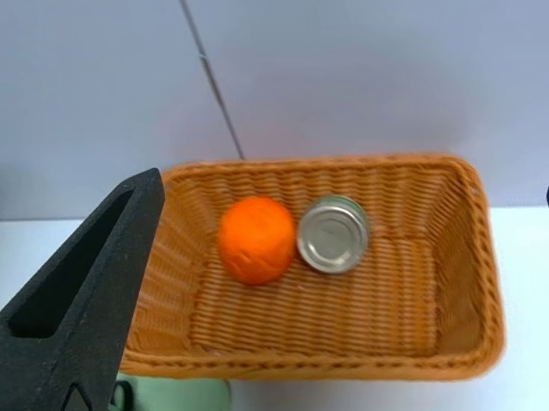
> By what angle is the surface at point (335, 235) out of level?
41 degrees
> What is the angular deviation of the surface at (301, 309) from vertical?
88 degrees
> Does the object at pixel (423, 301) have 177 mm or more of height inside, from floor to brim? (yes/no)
no
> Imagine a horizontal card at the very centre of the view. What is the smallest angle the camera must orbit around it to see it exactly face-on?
40 degrees
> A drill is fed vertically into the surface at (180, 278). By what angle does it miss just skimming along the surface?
22 degrees
